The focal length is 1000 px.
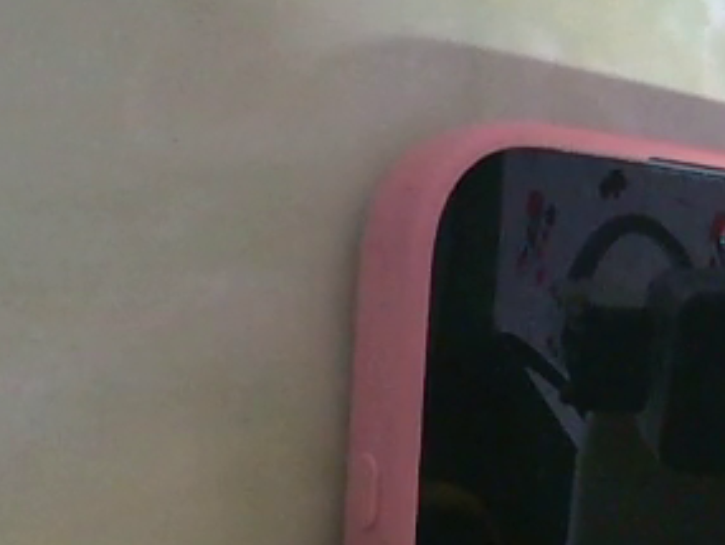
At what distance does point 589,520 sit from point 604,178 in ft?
0.118

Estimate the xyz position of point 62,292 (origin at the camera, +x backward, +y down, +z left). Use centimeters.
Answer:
(-8.5, 0.2, 2.4)

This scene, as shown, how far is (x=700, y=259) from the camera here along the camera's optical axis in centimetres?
10.9

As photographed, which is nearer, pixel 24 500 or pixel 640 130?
pixel 24 500

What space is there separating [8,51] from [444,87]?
0.043 metres

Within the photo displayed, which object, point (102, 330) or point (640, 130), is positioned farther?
point (640, 130)

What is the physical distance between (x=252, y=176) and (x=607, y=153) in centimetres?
3.7

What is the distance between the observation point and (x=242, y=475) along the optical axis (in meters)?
0.094

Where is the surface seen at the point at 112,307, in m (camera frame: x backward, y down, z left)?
(-0.087, 0.003, 0.021)

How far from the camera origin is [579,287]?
0.333ft

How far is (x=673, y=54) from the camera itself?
12.2cm

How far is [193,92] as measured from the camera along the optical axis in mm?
90

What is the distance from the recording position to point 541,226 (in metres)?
0.099

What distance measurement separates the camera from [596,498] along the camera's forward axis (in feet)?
0.339

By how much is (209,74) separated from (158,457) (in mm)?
34

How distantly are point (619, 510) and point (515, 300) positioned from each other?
27mm

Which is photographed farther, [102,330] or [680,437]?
[680,437]

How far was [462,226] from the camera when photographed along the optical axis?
0.310ft

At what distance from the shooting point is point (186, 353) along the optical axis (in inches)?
3.58

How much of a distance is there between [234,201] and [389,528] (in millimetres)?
33

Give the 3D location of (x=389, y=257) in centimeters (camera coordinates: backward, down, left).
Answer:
(-9.5, -0.1, -0.3)
